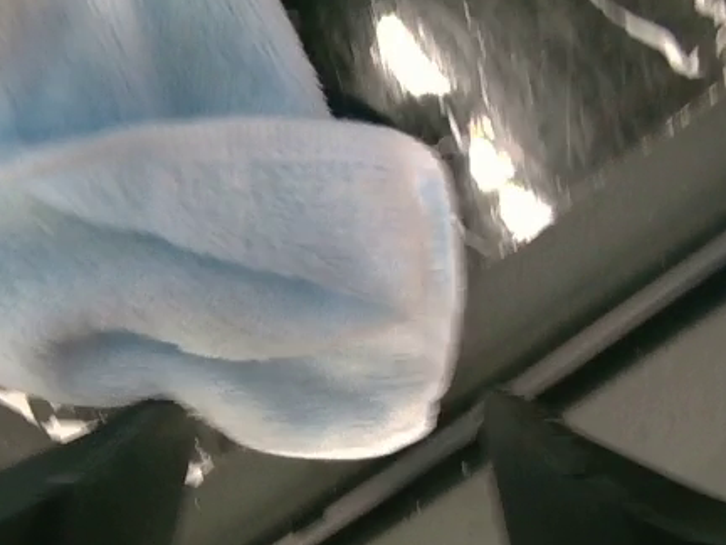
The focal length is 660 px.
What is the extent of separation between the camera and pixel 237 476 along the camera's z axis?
6.29 inches

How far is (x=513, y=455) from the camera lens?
5.08 inches

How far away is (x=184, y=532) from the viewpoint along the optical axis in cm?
16.5

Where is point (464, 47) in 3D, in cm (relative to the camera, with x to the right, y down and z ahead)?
(1.9, -4.3, 12.9)

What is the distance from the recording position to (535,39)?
0.425 feet

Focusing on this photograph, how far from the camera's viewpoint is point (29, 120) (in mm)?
113

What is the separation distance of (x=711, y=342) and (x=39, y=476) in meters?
0.145

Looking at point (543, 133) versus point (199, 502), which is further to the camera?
point (199, 502)

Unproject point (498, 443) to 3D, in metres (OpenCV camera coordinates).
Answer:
(0.030, 0.037, 0.142)

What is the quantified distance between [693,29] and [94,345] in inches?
5.12

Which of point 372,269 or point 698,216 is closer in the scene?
point 372,269

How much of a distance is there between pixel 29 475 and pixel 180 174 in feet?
0.173

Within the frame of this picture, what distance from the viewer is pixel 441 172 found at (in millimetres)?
126

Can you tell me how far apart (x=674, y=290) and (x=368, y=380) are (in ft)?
0.254

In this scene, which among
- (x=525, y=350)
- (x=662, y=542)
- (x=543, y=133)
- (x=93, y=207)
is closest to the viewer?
(x=662, y=542)

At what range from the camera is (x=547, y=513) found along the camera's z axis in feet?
0.354

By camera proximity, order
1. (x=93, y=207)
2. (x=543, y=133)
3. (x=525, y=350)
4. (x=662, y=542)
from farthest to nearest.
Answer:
(x=525, y=350) > (x=543, y=133) > (x=93, y=207) > (x=662, y=542)

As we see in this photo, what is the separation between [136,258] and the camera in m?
0.114

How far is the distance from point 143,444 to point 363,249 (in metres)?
0.053

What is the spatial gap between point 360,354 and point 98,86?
0.068 m

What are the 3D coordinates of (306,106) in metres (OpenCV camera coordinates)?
(-0.010, -0.030, 0.121)

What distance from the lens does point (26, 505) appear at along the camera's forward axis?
0.242 feet

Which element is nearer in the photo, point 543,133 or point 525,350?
point 543,133
